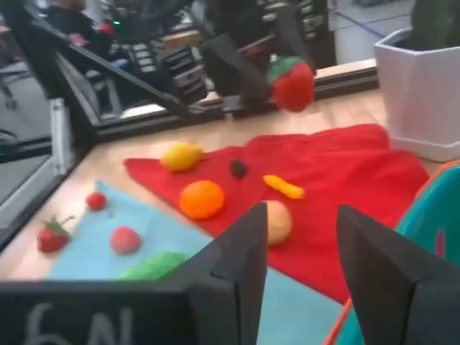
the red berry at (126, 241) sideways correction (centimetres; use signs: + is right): -18
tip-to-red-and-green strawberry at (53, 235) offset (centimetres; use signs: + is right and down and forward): [-29, 15, 23]
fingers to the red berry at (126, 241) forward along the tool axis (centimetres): 20
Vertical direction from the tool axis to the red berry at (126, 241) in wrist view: down
